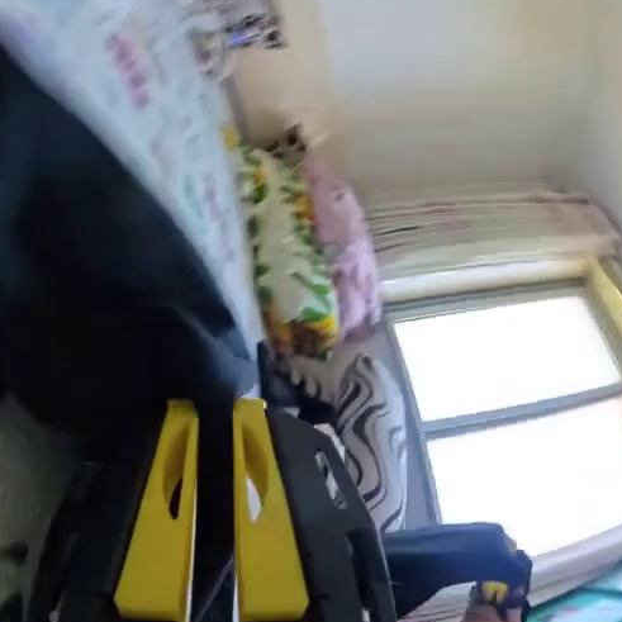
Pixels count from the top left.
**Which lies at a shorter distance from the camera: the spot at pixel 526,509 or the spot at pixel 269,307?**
the spot at pixel 269,307

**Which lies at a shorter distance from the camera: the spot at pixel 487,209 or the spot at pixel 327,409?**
the spot at pixel 327,409

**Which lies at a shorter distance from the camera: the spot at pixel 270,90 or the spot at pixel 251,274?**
the spot at pixel 251,274

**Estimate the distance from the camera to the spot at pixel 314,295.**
1.36 m

